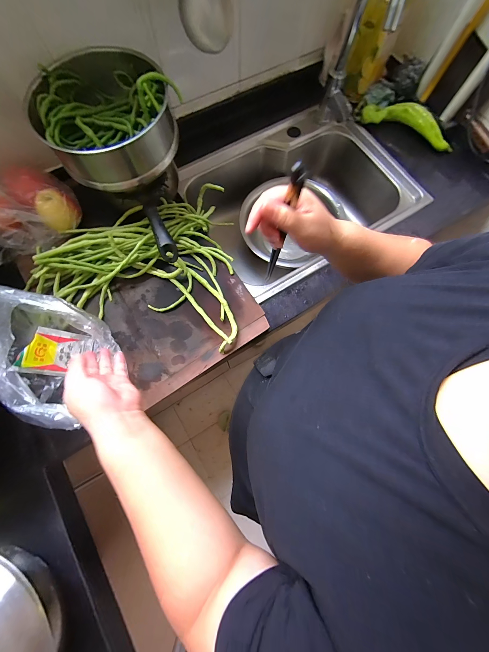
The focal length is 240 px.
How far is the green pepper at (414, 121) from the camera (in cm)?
66.7
